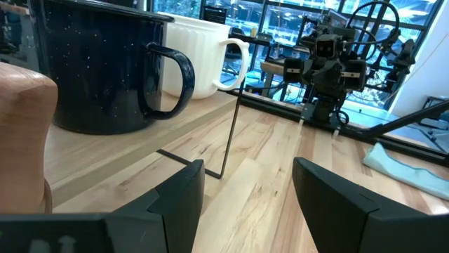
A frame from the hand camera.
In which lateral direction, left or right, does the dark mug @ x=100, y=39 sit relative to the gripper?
For the dark mug @ x=100, y=39, it's left.
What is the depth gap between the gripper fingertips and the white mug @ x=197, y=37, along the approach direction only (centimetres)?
Approx. 16.9 cm.
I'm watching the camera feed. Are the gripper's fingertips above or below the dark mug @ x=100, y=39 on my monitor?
The gripper's fingertips appear below the dark mug @ x=100, y=39 in the image.
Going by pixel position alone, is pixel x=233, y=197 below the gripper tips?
Yes.
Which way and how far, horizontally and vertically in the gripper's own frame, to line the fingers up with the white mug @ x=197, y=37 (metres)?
Go 0.043 m left and 0.064 m up.
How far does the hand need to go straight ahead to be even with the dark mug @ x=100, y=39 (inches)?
I'd say 2.1 in.
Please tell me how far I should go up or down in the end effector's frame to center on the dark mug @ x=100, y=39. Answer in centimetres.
It's 5.9 cm up in the gripper's frame.
